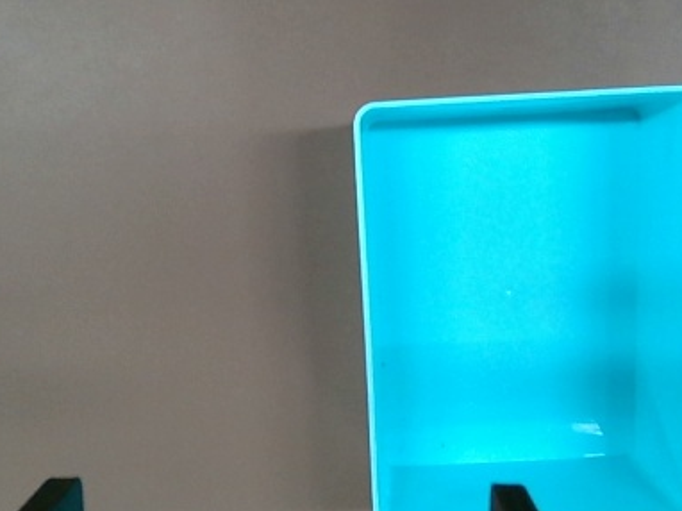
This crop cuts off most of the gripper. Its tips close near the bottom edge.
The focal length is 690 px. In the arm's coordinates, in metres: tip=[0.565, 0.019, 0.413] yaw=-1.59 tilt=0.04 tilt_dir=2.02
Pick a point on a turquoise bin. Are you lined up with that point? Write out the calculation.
Turquoise bin: at (538, 226)
Going straight down, the gripper lands at: (337, 250)
Error right in the picture ≈ 0.167 m
Error up in the picture ≈ 0.019 m
Picture right, in the arm's axes = (cos(yaw), sin(yaw)) = (cos(-1.59), sin(-1.59)) = (-0.019, -1.000)
Picture up, in the arm's axes = (-sin(yaw), cos(yaw)) = (1.000, -0.019)
Move = error right · picture right + error up · picture up = 0.167 · (-0.019, -1.000) + 0.019 · (1.000, -0.019) = (0.016, -0.167) m
Goal = tip + move = (0.565, 0.019) + (0.016, -0.167) = (0.581, -0.148) m
Length of the move = √(0.016² + (-0.167)²) = 0.168 m
Lined up (within 0.02 m)? 0.168 ≥ 0.02, so no
